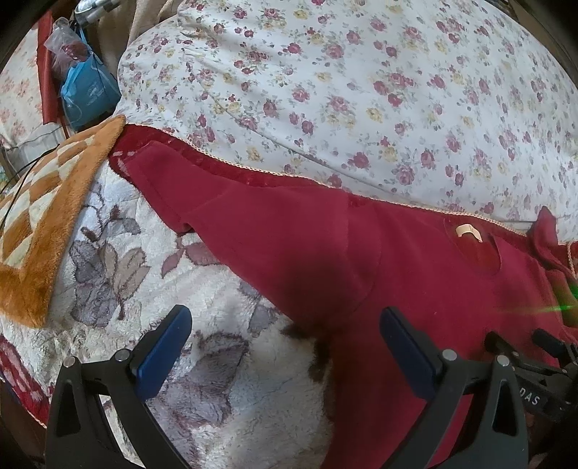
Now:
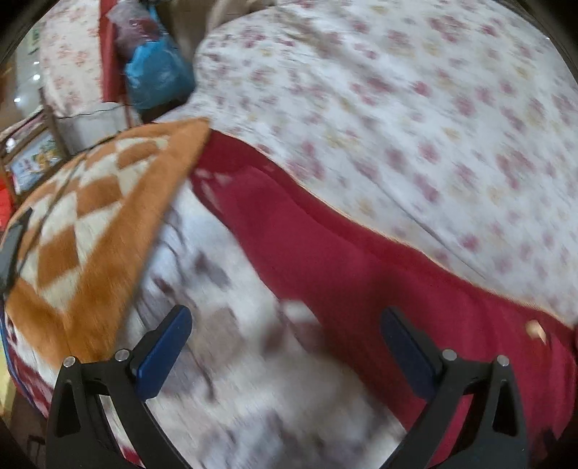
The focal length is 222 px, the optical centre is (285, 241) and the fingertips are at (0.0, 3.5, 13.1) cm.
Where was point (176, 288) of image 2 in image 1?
[98, 234]
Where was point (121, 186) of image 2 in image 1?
[60, 175]
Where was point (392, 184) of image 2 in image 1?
[270, 128]
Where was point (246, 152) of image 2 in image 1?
[151, 133]
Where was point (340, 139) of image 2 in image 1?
[223, 105]
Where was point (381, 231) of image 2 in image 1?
[271, 171]
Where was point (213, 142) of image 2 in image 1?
[126, 131]
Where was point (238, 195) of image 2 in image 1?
[141, 162]
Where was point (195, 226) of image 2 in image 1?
[111, 189]
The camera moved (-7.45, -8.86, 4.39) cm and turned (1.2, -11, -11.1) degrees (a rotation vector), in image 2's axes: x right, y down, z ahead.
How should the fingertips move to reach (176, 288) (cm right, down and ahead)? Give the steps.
In image 1: (98, 234)
Lens distortion: too large to triangulate
Estimated depth ≈ 19.4 cm
Right of the camera ≈ -10.6 cm
Down from the camera ≈ 4.6 cm
From the fingertips = (right, down, depth) − fingertips = (-10.6, 4.6, 19.4) − (0.0, 3.5, 13.1) = (-10.6, 1.1, 6.3) cm
Is that point where the fingertips would close? no
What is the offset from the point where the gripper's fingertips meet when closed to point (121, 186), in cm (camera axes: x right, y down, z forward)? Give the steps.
In image 1: (60, 175)
Lens distortion: too large to triangulate
Estimated depth ≈ 20.7 cm
Right of the camera ≈ -19.7 cm
Down from the camera ≈ -6.7 cm
From the fingertips = (right, down, depth) − fingertips = (-19.7, -6.7, 20.7) − (0.0, 3.5, 13.1) = (-19.7, -10.2, 7.6) cm
Is that point where the fingertips would close? no
